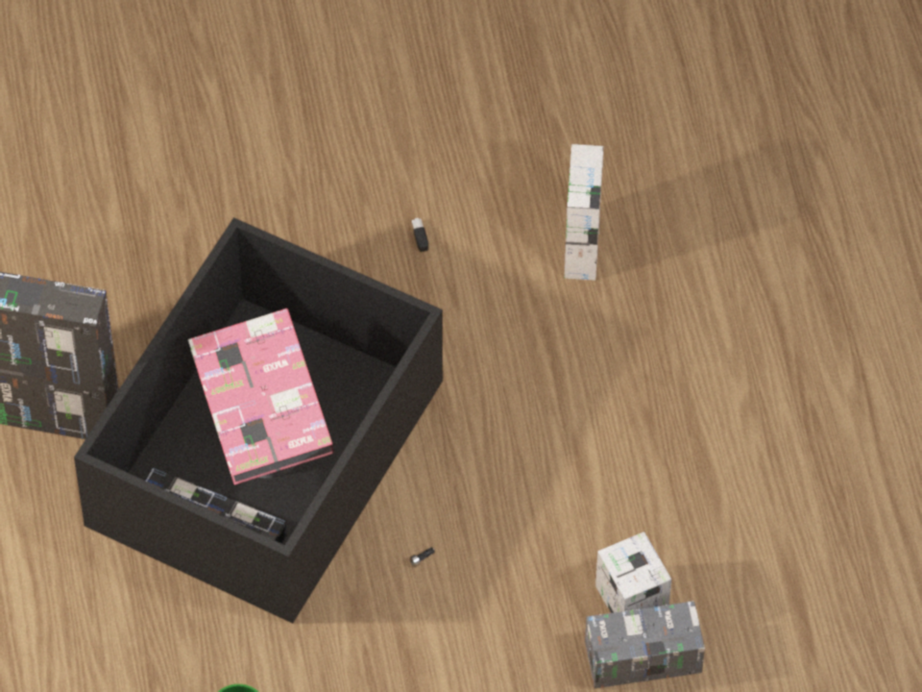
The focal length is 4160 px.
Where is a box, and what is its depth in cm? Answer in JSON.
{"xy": [644, 644], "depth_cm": 507.4}
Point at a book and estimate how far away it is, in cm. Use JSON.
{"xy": [261, 396], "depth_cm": 516.0}
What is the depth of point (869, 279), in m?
5.437
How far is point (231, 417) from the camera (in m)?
5.152
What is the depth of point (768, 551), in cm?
521.9
